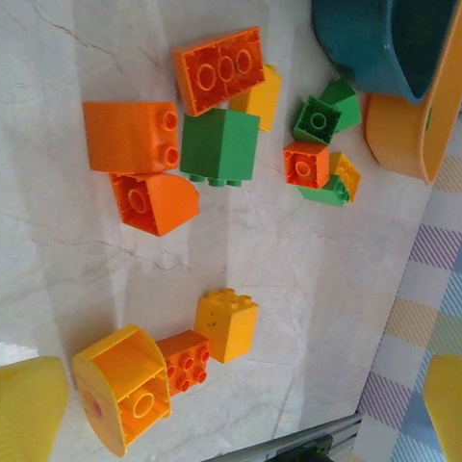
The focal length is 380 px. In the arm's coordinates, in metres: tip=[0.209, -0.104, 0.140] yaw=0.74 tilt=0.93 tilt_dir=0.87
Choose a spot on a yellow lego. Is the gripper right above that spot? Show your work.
Yellow lego: pixel (229, 322)
Where the gripper would land: (12, 254)
Error right in the picture ≈ 0.109 m
Error up in the picture ≈ -0.081 m
Picture right, in the arm's axes = (cos(yaw), sin(yaw)) = (cos(0.74), sin(0.74)) = (0.738, 0.674)
Picture up, in the arm's axes = (-sin(yaw), cos(yaw)) = (-0.674, 0.738)
Move = error right * picture right + error up * picture up = 0.109 * (0.738, 0.674) + (-0.081) * (-0.674, 0.738) = (0.135, 0.014) m
Target = tip + move = (0.209, -0.104) + (0.135, 0.014) = (0.344, -0.090) m
Distance to move = sqrt(0.135^2 + 0.014^2) = 0.136 m
Lined up (within 0.02 m)? 0.136 >= 0.02, so no
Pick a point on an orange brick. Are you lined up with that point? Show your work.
Orange brick: pixel (185, 361)
Where the gripper would land: (12, 254)
Error right in the picture ≈ 0.074 m
Error up in the picture ≈ -0.094 m
Picture right, in the arm's axes = (cos(yaw), sin(yaw)) = (cos(0.74), sin(0.74)) = (0.738, 0.674)
Picture up, in the arm's axes = (-sin(yaw), cos(yaw)) = (-0.674, 0.738)
Move = error right * picture right + error up * picture up = 0.074 * (0.738, 0.674) + (-0.094) * (-0.674, 0.738) = (0.118, -0.019) m
Target = tip + move = (0.209, -0.104) + (0.118, -0.019) = (0.327, -0.123) m
Distance to move = sqrt(0.118^2 + (-0.019)^2) = 0.120 m
Lined up (within 0.02 m)? 0.120 >= 0.02, so no
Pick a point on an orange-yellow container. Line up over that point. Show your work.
Orange-yellow container: pixel (420, 134)
Where the gripper would land: (12, 254)
Error right in the picture ≈ 0.354 m
Error up in the picture ≈ 0.026 m
Picture right, in the arm's axes = (cos(yaw), sin(yaw)) = (cos(0.74), sin(0.74)) = (0.738, 0.674)
Picture up, in the arm's axes = (-sin(yaw), cos(yaw)) = (-0.674, 0.738)
Move = error right * picture right + error up * picture up = 0.354 * (0.738, 0.674) + 0.026 * (-0.674, 0.738) = (0.244, 0.258) m
Target = tip + move = (0.209, -0.104) + (0.244, 0.258) = (0.453, 0.154) m
Distance to move = sqrt(0.244^2 + 0.258^2) = 0.355 m
Lined up already (within 0.02 m)? 0.355 >= 0.02, so no
